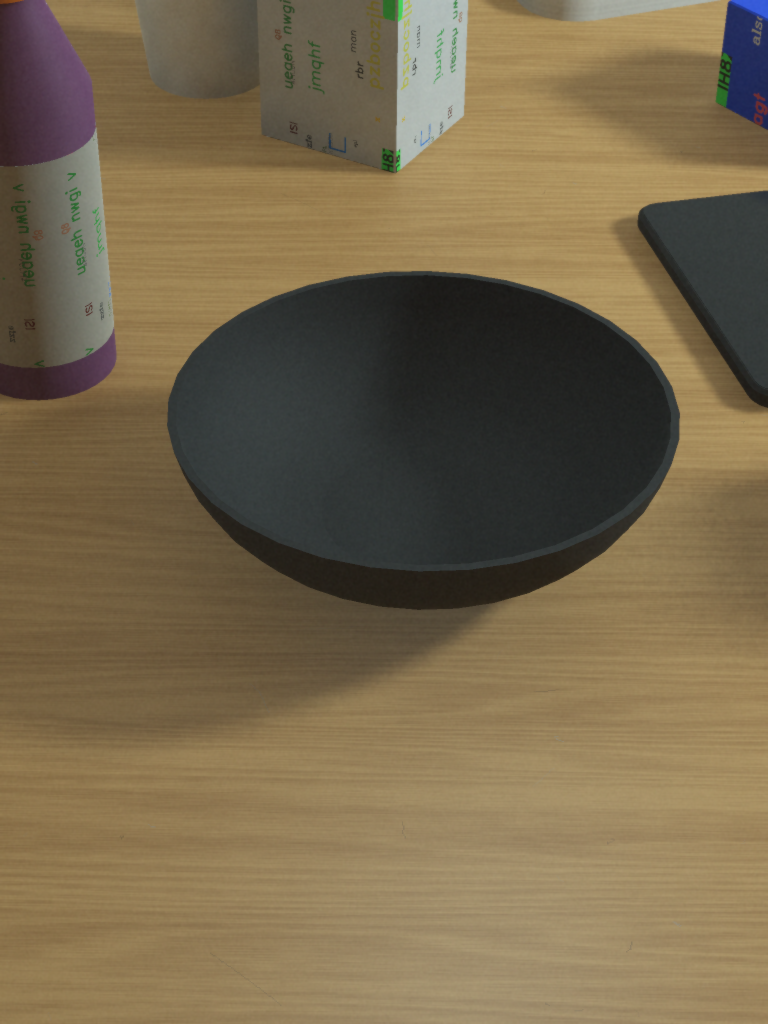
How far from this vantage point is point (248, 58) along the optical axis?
37.20 inches

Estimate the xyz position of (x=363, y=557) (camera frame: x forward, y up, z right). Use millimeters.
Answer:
(678, -16, -7)

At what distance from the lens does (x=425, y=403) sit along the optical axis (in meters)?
0.74

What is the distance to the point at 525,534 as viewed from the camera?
0.69 metres

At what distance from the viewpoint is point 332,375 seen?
73.5cm

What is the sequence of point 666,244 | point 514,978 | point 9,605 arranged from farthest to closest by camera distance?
point 666,244 → point 9,605 → point 514,978

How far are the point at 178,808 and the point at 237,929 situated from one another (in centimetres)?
5.0

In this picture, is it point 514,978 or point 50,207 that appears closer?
point 514,978

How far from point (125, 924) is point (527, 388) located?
26.8 centimetres

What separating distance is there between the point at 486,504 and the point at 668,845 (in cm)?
16.3

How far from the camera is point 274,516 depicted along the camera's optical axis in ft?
2.26

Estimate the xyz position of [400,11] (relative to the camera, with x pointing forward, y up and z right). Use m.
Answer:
(0.848, 0.214, 0.007)

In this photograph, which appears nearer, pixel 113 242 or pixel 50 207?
pixel 50 207

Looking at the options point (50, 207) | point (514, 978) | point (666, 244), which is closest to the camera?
point (514, 978)

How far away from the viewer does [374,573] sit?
0.61 meters

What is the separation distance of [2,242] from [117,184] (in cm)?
18.1

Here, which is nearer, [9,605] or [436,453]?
[9,605]

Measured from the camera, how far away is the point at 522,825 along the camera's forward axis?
0.59m

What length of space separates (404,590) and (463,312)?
0.16m

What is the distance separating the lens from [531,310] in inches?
28.72

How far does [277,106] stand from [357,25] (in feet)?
0.21

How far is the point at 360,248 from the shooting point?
2.772 ft

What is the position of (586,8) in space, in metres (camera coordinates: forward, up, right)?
(1.018, 0.258, 0.104)
